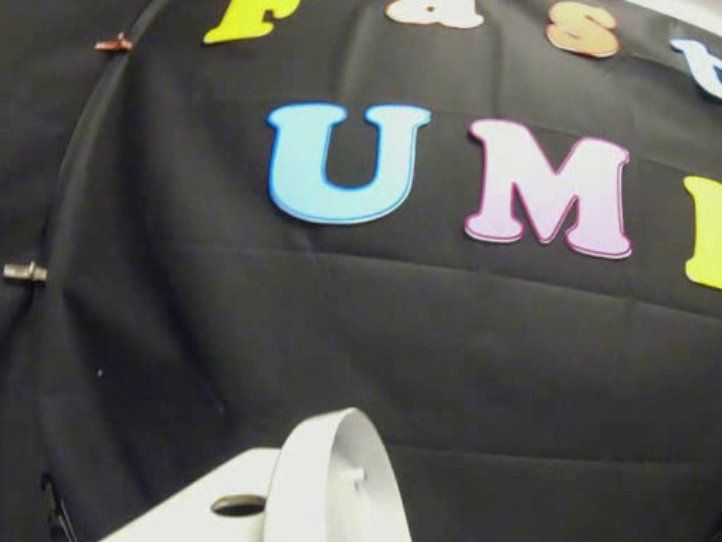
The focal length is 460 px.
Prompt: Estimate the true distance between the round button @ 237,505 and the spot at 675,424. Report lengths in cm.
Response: 91.8 centimetres

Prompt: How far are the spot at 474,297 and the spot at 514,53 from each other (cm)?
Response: 71.6 centimetres

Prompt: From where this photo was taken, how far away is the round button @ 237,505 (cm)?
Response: 29.4 centimetres

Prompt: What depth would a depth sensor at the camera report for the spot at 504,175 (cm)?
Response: 89.7 centimetres

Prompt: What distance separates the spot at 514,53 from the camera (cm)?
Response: 97.8 centimetres

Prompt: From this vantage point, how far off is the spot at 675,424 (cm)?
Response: 77.3 centimetres

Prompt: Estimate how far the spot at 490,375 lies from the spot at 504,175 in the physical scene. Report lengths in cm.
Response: 45.8 centimetres

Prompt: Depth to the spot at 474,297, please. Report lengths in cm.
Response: 83.5 centimetres

